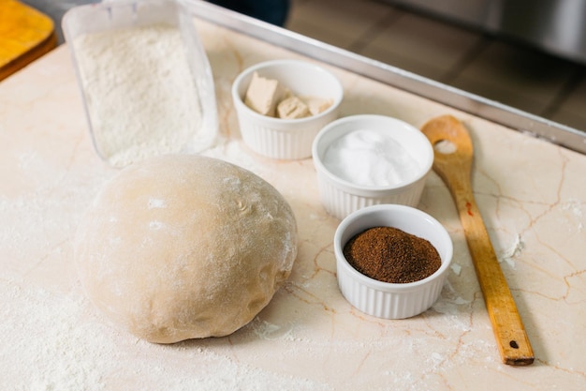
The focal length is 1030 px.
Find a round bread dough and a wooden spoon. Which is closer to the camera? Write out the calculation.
Round bread dough: at (184, 247), depth ≈ 69.8 cm
Wooden spoon: at (477, 237), depth ≈ 77.0 cm
Compare the depths: 69.8 < 77.0
Closer: round bread dough
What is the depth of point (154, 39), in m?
0.90
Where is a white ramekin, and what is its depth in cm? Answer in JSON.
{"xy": [370, 195], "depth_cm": 76.8}
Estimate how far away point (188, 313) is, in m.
0.69
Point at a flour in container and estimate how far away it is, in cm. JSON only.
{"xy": [138, 92], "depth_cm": 86.8}
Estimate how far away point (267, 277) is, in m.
0.72
